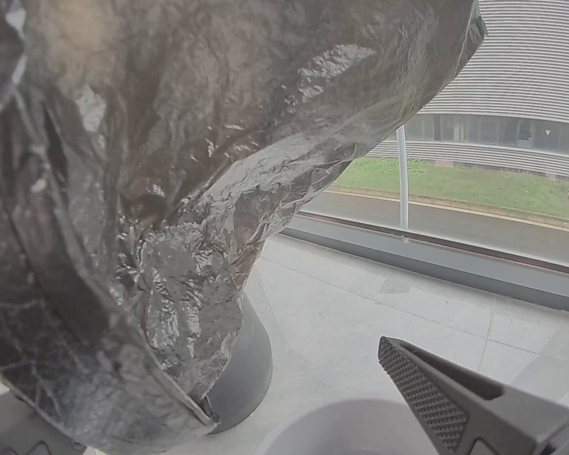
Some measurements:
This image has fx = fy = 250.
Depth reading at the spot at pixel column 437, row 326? 49.9 centimeters.
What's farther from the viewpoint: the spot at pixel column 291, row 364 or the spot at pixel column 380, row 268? The spot at pixel column 380, row 268.
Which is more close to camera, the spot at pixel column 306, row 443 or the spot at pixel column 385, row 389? The spot at pixel column 306, row 443.
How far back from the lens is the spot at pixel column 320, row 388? 46.4 centimeters.
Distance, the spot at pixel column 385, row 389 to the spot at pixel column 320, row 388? 12.8 centimeters.
